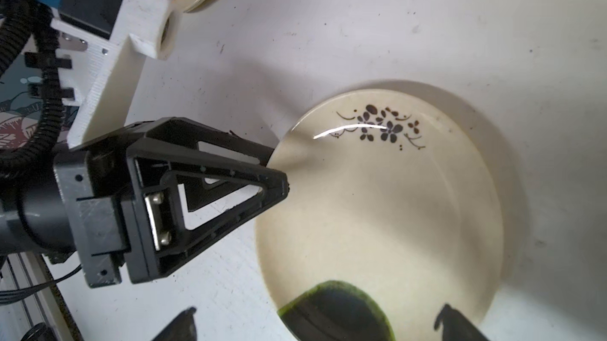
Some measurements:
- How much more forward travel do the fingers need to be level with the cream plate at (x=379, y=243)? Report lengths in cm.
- 7.3 centimeters
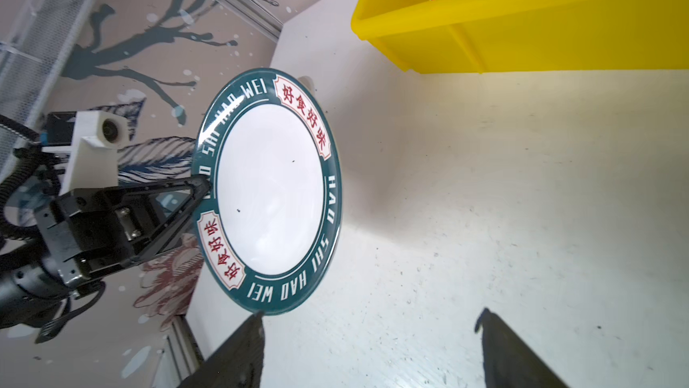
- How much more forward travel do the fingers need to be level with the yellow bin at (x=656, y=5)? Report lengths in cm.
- 9.1 centimeters
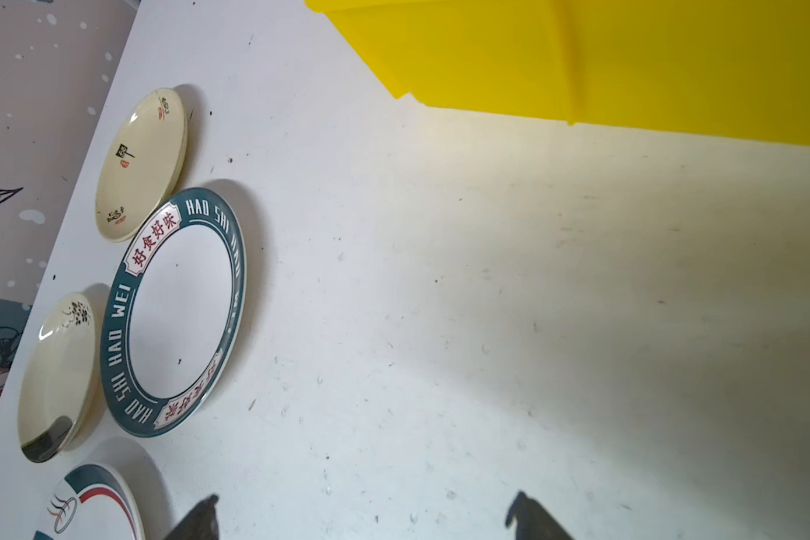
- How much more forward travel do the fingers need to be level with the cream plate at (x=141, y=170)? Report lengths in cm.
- 35.7 centimeters
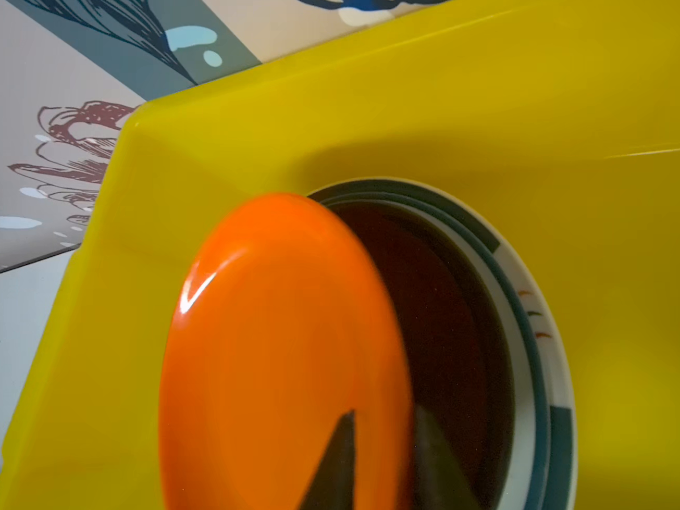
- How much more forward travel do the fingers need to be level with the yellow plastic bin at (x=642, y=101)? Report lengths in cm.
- 7.9 centimeters
